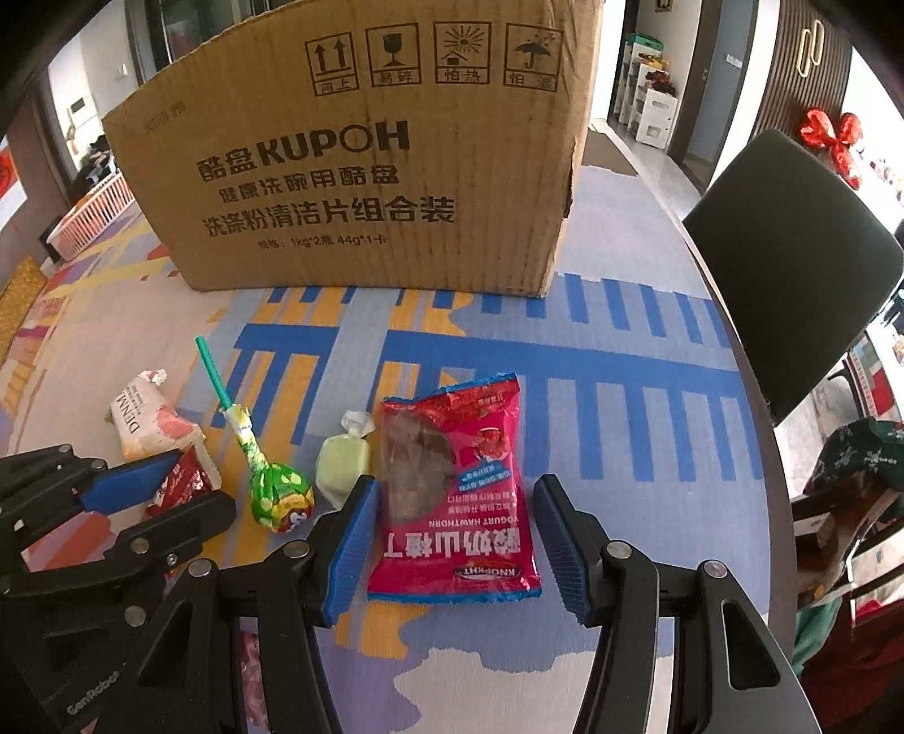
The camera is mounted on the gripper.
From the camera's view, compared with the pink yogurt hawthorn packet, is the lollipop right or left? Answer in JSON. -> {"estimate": "left"}
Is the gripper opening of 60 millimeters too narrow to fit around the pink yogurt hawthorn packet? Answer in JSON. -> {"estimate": false}
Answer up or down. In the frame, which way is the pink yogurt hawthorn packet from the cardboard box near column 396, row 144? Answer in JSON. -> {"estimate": "down"}
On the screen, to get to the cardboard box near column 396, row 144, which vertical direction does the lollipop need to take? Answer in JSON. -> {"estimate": "up"}
